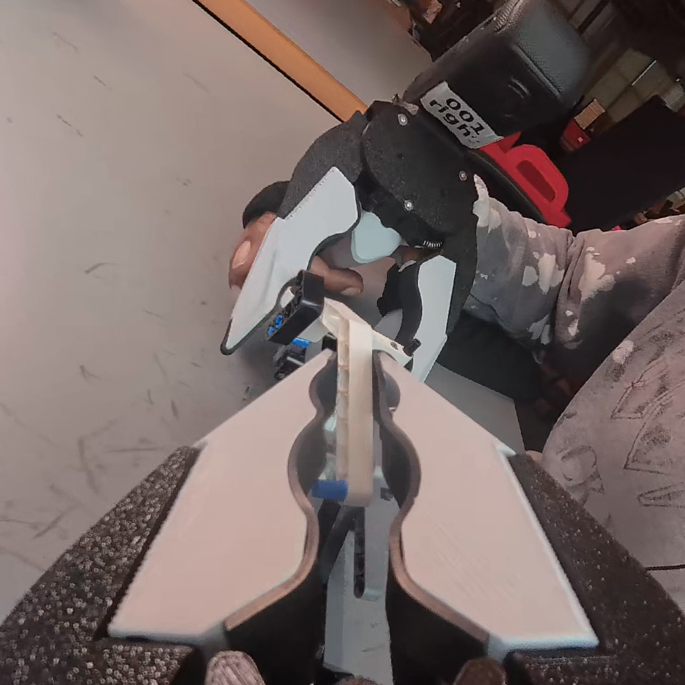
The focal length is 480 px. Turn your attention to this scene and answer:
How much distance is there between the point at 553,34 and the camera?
19.5 cm

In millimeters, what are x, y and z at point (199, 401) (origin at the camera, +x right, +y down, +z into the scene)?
(-67, 30, 225)

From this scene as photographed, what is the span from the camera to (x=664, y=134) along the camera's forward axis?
113.5cm

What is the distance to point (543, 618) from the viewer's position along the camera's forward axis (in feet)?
0.20

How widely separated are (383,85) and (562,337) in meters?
0.54

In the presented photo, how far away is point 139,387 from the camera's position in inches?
8.33

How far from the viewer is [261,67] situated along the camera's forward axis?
0.61 m

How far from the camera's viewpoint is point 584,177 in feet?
4.03

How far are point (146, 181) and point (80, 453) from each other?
20.1cm

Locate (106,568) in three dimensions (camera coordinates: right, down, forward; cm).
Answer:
(-3.5, 3.4, 6.9)

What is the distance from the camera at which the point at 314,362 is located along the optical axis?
5.03 inches

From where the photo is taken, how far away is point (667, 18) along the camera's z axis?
5042 millimetres

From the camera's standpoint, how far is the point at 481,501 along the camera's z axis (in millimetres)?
81

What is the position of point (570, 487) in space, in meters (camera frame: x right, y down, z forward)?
(0.150, 0.097, 0.301)
